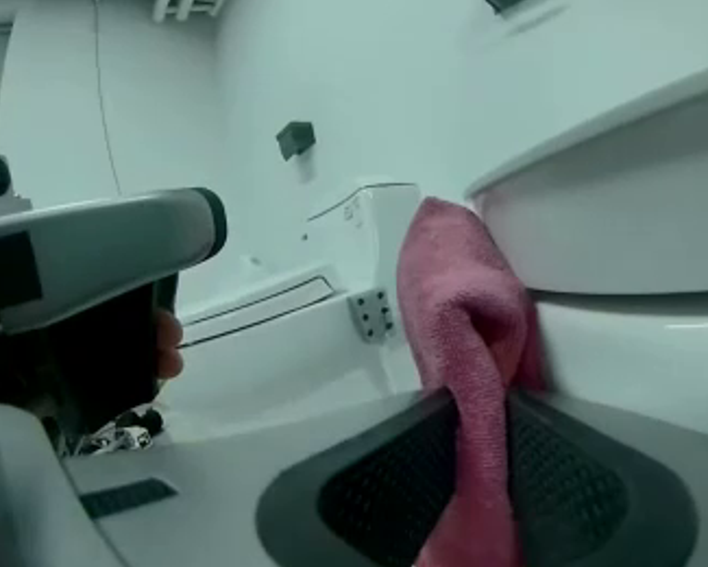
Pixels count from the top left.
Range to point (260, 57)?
about 1742mm

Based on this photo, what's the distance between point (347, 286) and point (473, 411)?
about 657mm

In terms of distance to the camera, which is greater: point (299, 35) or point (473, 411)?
point (299, 35)

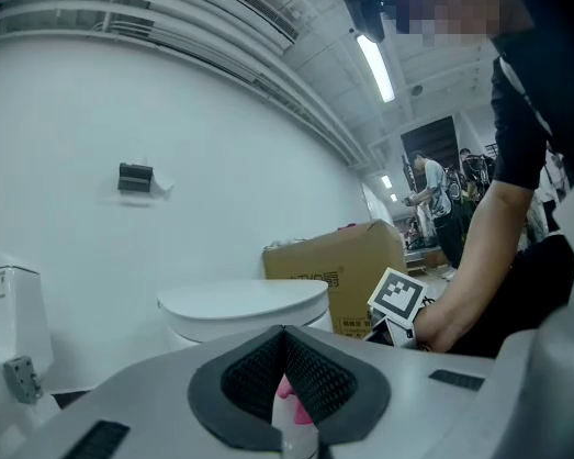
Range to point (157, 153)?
about 779mm

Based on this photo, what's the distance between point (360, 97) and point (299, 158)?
about 1636mm

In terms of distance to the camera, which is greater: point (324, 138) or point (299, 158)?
point (324, 138)

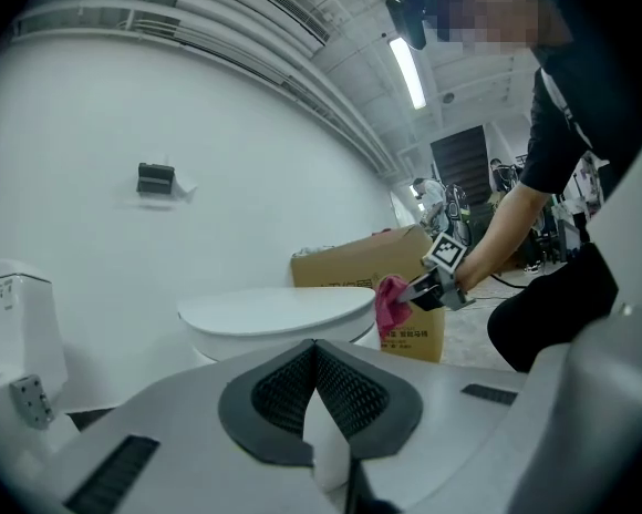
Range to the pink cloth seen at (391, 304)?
about 367mm

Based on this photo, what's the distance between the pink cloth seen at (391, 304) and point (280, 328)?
about 297mm

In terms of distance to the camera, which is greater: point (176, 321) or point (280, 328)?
point (176, 321)

